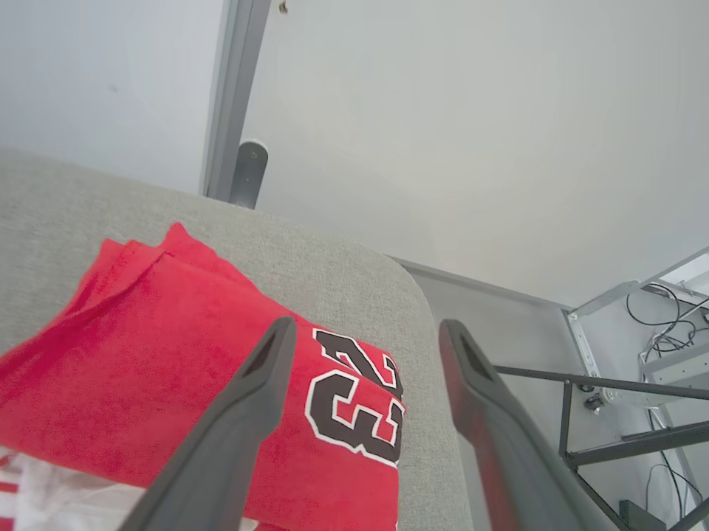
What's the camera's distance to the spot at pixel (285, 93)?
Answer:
48.7 cm.
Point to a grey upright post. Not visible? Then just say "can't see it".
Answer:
(234, 96)
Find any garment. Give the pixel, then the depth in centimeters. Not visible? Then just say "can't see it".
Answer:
(171, 353), 18.6 cm
